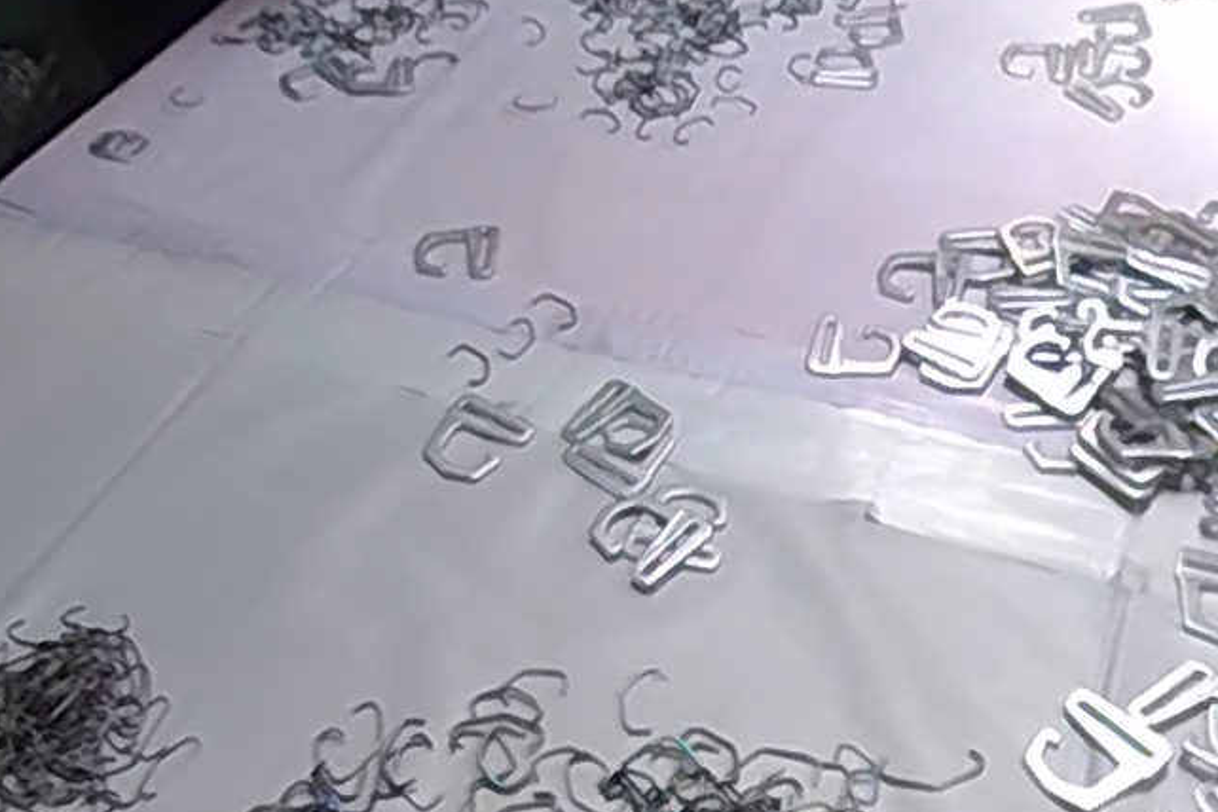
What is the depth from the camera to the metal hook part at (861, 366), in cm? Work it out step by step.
Edge pixels: (808, 349), (901, 349)
Actual size across the line of sight ≈ 5.3 cm
Size in the image = 901 - 808 = 93 px
Focal length ≈ 1240 px
Distance from the camera = focal length * actual size / size in the image = 1240 * 5.3 / 93 = 70.7 cm
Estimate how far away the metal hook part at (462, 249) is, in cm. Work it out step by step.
Edge pixels: (412, 252), (499, 252)
Actual size across the line of sight ≈ 5.4 cm
Size in the image = 499 - 412 = 87 px
Distance from the camera = focal length * actual size / size in the image = 1240 * 5.4 / 87 = 77.0 cm
